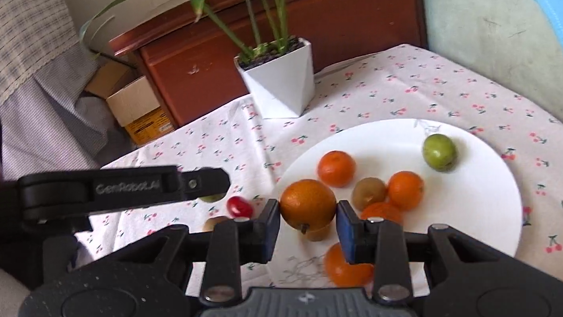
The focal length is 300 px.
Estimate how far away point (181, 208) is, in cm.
29.2
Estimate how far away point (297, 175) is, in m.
0.270
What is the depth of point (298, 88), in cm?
36.0
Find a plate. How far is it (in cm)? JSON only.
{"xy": [481, 188], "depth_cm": 20.0}
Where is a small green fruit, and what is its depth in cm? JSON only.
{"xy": [439, 151], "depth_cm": 22.0}
